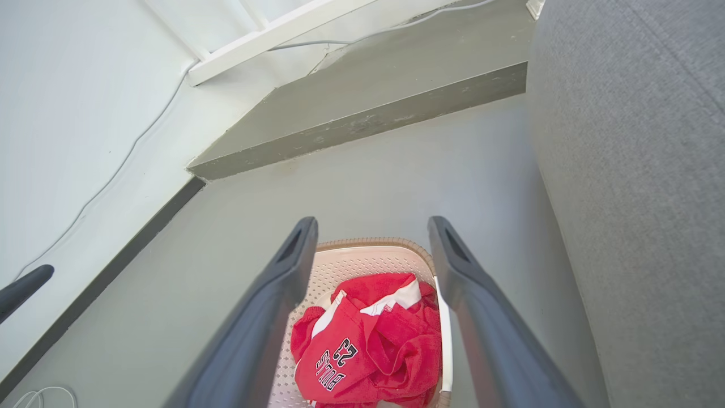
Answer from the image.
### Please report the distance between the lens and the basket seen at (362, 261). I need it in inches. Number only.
16.0

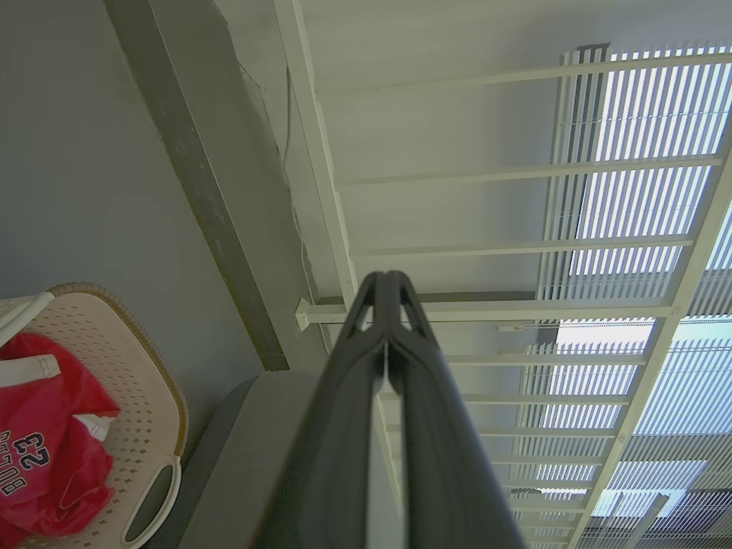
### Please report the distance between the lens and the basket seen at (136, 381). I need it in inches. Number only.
18.6

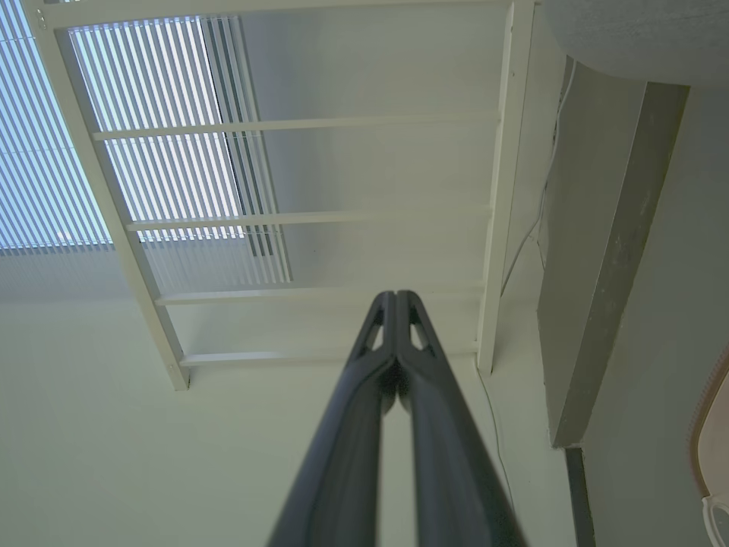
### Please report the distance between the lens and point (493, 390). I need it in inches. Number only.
38.3

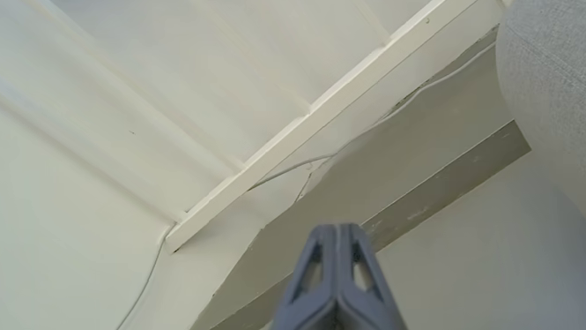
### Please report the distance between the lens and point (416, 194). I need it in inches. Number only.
29.0

